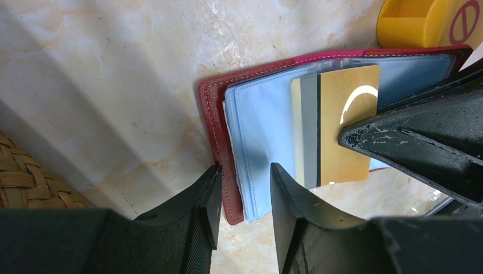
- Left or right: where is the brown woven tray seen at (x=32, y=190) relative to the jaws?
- Confirmed: left.
